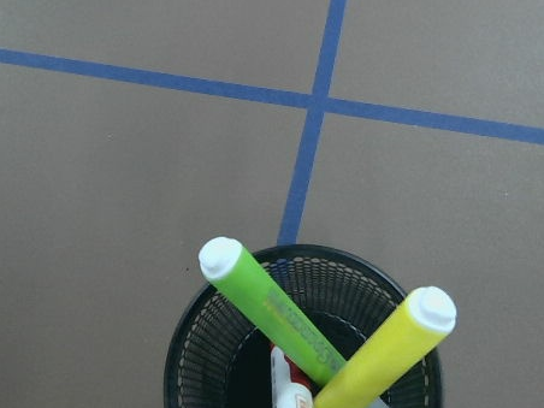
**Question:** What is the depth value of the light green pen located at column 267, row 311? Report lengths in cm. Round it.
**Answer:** Roughly 17 cm.

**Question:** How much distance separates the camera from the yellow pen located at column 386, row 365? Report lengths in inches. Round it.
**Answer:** Estimated at 6 in.

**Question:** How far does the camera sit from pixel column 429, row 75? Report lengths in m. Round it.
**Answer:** Maybe 0.33 m.

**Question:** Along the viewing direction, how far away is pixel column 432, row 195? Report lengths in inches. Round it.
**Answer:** It's about 12 in away.

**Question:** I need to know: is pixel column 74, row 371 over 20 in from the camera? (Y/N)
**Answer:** N

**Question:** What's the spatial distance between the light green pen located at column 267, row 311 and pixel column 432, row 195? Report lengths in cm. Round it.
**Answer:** Just about 17 cm.

